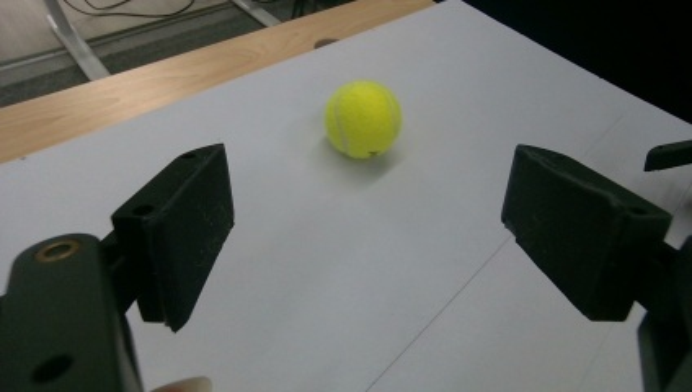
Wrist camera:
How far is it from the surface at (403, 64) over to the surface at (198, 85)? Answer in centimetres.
24 centimetres.
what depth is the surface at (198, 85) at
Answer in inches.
16 inches.
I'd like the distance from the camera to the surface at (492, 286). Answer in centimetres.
27 centimetres.
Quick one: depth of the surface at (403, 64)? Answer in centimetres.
44 centimetres.
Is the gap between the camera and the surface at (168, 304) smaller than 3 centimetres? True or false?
False.
